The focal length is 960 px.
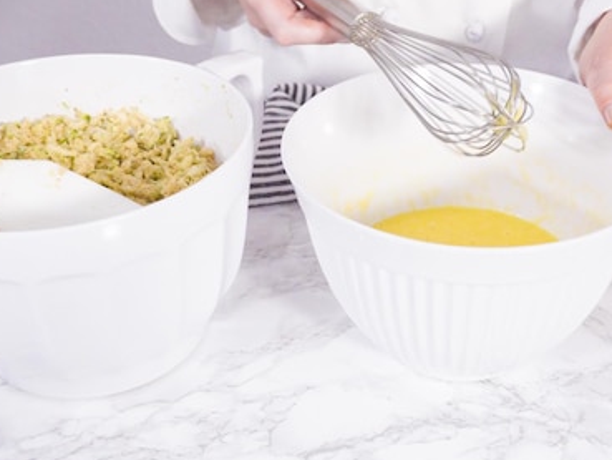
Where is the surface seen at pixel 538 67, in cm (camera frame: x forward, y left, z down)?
(96, -24, -17)

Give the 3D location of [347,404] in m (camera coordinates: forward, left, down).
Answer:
(0.63, -0.03, 0.11)

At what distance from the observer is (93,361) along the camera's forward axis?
599mm

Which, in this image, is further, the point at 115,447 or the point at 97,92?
the point at 97,92

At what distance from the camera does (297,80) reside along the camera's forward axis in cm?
99

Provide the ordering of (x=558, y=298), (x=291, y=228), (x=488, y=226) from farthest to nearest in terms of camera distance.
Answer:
(x=291, y=228)
(x=488, y=226)
(x=558, y=298)

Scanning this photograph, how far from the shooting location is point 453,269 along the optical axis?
1.75ft

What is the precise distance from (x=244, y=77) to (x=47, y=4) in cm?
105

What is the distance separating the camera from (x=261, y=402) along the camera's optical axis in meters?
0.63

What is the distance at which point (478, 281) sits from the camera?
0.54m

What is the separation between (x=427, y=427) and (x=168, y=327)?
6.8 inches

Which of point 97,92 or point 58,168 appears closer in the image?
point 58,168

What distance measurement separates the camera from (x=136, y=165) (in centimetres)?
68

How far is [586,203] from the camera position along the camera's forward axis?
70 centimetres

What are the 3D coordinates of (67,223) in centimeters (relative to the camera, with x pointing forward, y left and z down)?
(62, 15, 0)

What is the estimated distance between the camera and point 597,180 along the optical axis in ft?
2.23

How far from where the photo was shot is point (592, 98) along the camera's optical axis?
666 mm

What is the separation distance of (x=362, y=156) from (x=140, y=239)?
225mm

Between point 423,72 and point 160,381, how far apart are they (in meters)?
0.29

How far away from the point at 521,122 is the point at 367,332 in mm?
194

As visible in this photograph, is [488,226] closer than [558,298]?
No

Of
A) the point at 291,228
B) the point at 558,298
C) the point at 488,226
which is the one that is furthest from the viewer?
the point at 291,228

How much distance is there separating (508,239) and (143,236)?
255mm
